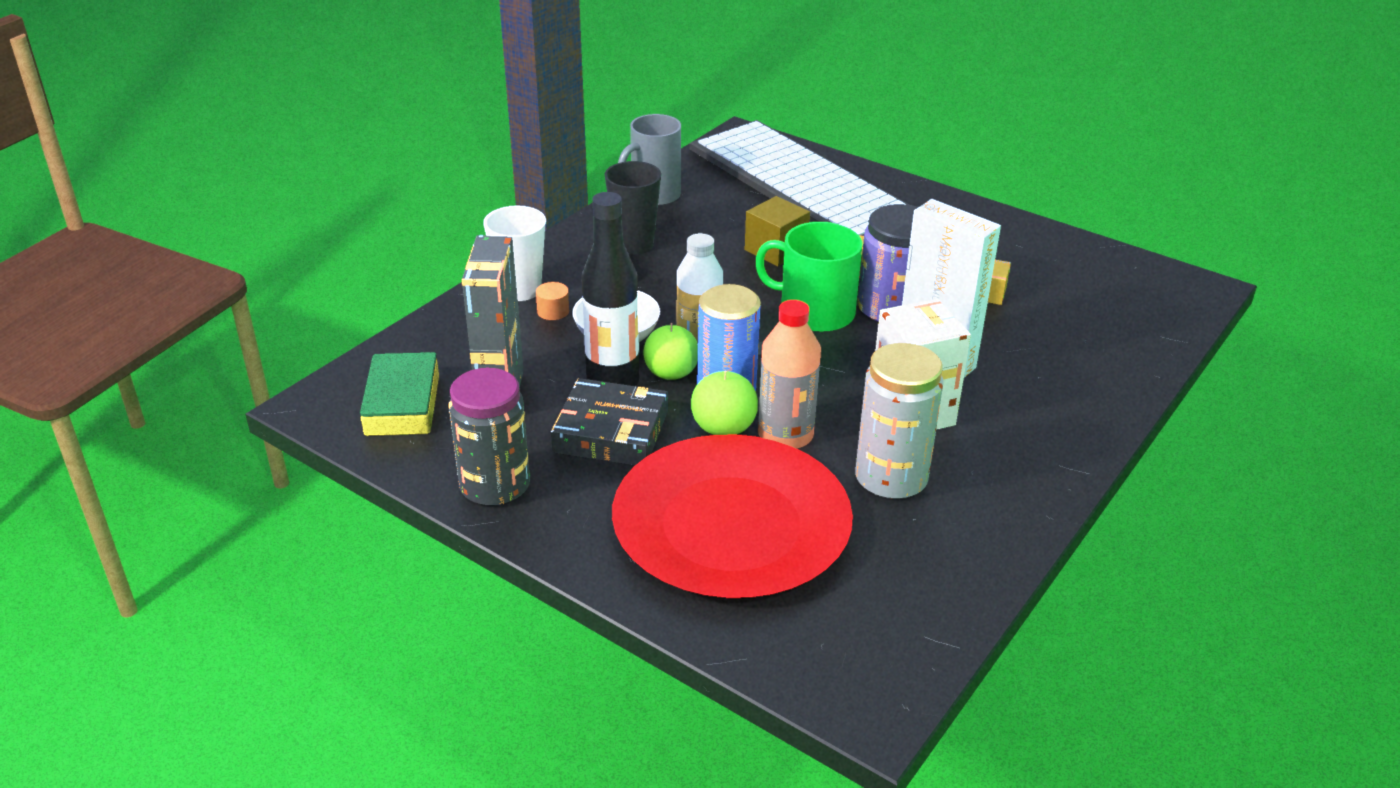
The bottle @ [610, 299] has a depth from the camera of 139 centimetres.
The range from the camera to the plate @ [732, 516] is 131 centimetres.
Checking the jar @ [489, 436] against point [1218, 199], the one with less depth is the jar @ [489, 436].
